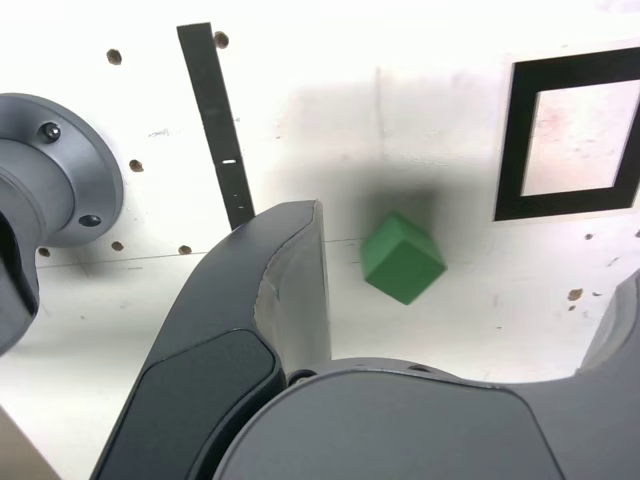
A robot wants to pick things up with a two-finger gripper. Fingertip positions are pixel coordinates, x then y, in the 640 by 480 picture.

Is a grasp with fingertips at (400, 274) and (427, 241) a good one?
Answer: No

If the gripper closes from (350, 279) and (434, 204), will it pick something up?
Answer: Yes

